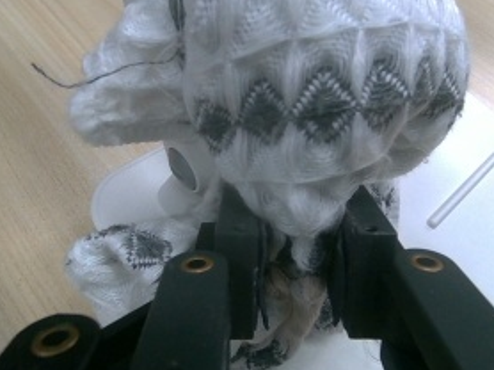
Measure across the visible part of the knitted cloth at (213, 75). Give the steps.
Real size ≈ 5.8 cm
Endpoints: (125, 13), (365, 183)
Apparent size = sqrt((365 - 125)^2 + (183 - 13)^2) = 294 px
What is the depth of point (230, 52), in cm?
6.4
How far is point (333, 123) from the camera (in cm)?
6.5
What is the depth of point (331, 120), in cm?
6.5
